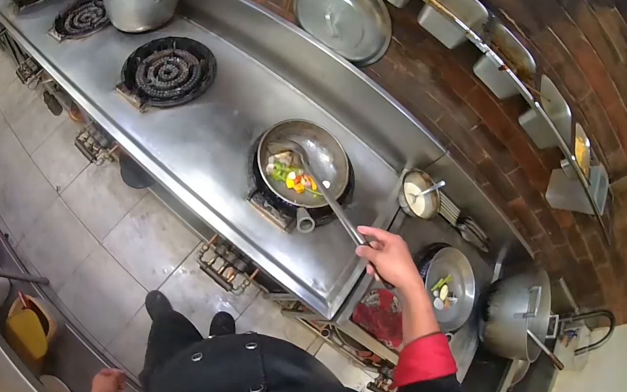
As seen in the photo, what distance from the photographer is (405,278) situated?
497 mm

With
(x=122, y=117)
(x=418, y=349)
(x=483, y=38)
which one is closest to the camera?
(x=418, y=349)

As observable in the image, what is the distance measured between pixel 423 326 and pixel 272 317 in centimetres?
117.5

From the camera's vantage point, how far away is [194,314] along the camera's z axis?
1317 millimetres

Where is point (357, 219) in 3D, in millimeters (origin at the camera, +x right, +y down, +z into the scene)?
(145, 76, 965)

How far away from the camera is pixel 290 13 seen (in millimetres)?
886

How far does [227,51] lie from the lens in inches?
41.61

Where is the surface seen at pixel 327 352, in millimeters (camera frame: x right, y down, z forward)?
(104, 842, 1472)

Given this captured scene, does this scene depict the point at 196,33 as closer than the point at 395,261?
No

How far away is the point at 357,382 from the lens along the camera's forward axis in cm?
145.7

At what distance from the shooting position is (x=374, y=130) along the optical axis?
1.082 m

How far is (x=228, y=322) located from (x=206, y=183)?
0.883 m

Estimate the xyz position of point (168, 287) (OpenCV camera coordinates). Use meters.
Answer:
(-0.708, 0.458, 1.316)

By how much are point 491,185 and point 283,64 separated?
0.906 metres

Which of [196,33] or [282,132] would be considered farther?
[196,33]

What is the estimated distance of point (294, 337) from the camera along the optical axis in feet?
4.908

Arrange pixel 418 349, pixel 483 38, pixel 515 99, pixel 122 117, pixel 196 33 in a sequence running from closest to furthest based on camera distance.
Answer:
1. pixel 418 349
2. pixel 483 38
3. pixel 515 99
4. pixel 122 117
5. pixel 196 33

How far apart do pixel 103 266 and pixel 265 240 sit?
1.010 meters

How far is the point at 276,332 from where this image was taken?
1.486 m

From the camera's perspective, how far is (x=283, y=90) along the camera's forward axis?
1.076 m

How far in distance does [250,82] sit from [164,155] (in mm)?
465

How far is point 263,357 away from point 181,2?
1396 millimetres

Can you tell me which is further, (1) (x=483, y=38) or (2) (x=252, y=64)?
(2) (x=252, y=64)
